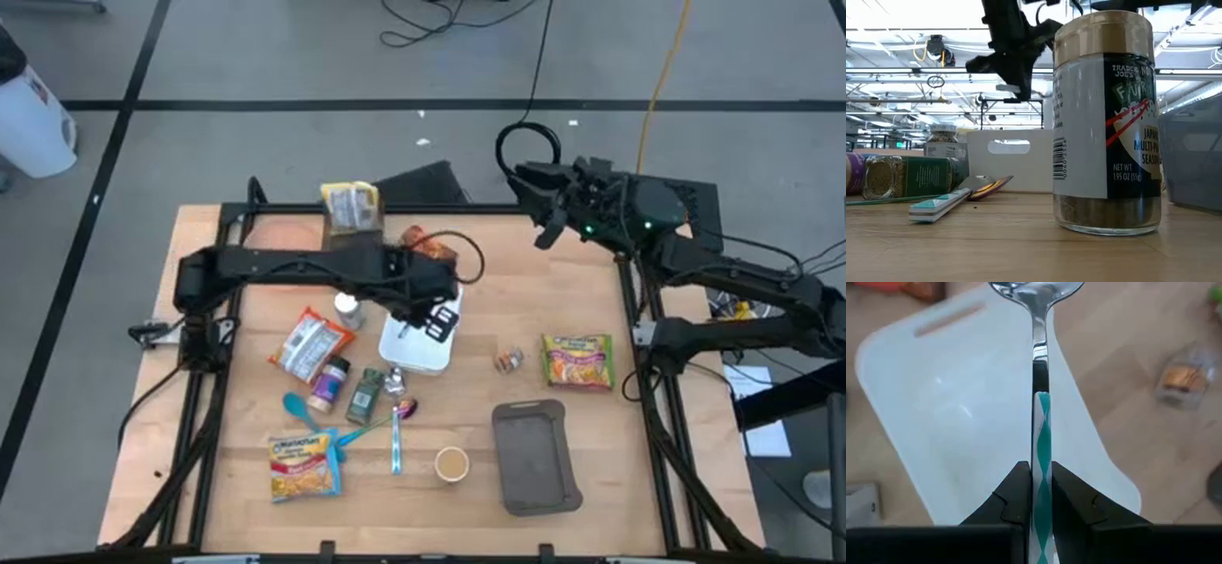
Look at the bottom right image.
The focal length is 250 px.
Input: What is the depth value of the spot at (x=858, y=457)?
A: 0.351 m B: 0.225 m
Output: B
Input: please estimate depth for the board seen at (x=971, y=400)
A: 0.902 m B: 0.241 m C: 1.744 m D: 0.467 m
Output: B
Input: Find the distance between the spot at (x=888, y=474) and the camera.
A: 0.231 m B: 0.130 m C: 0.073 m
Output: A
Input: Can you estimate how far the board seen at (x=971, y=400) is from the spot at (x=858, y=457)?
A: 0.078 m B: 0.120 m
Output: B
Input: Which is farther away in this picture, the spot at (x=1145, y=497) or the spot at (x=1090, y=537)?
A: the spot at (x=1090, y=537) B: the spot at (x=1145, y=497)
Output: B
Input: What's the range from the camera to the spot at (x=1105, y=476)?
A: 0.147 m B: 0.080 m C: 0.273 m
Output: C
Input: What's the spatial distance between the spot at (x=888, y=474) and the spot at (x=1122, y=417)?
A: 0.522 m B: 0.243 m C: 1.125 m
Output: B
